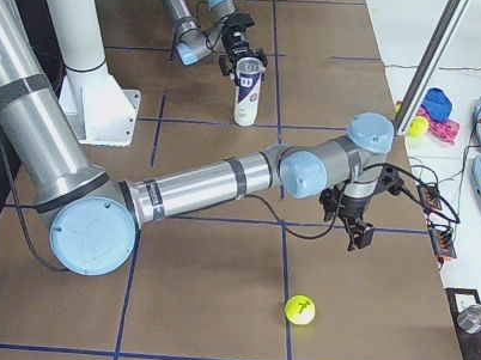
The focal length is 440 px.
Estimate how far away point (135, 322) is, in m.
1.070
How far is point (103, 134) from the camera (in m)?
1.408
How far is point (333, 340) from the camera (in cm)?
104.5
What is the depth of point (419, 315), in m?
1.081
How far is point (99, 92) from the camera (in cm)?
133.7
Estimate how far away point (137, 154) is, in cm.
139.3
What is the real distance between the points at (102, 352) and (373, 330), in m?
0.645
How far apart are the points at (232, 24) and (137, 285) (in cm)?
80.1
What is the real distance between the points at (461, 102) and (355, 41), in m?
0.468
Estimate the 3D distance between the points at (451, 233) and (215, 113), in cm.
82.3
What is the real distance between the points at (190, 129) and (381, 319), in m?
0.819
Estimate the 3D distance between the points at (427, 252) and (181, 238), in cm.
66.4
